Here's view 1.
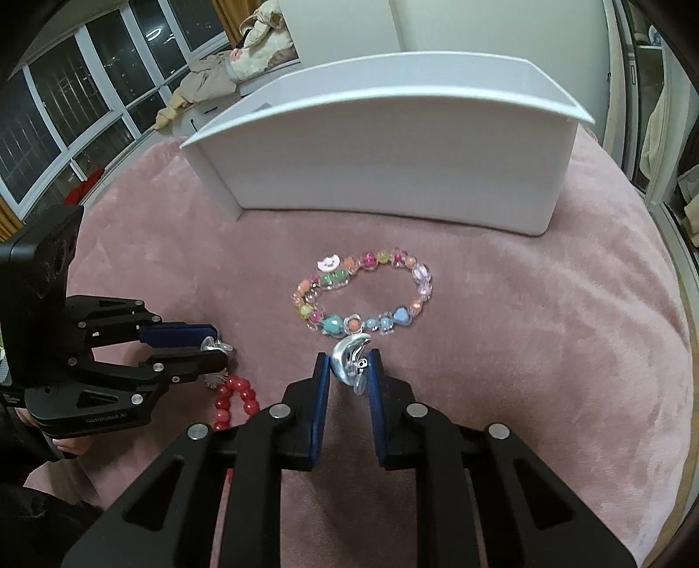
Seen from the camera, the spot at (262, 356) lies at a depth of 16cm.
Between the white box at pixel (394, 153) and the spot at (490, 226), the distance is 8cm.
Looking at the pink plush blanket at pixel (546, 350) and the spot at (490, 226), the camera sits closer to the pink plush blanket at pixel (546, 350).
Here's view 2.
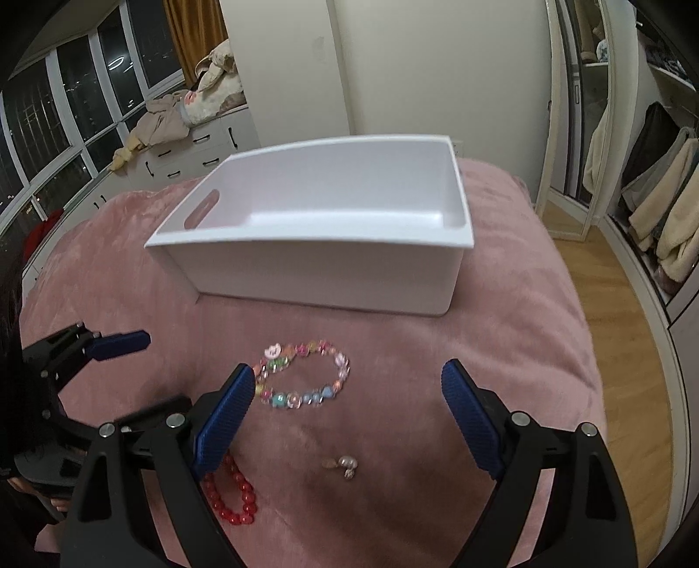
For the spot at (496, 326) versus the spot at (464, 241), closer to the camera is the spot at (464, 241).
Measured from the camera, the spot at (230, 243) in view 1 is 24cm away.
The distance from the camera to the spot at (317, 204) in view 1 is 22cm.
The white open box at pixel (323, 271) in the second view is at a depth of 20cm.
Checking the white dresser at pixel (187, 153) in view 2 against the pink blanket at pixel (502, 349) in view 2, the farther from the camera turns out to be the white dresser.
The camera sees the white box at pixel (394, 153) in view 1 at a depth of 14cm.
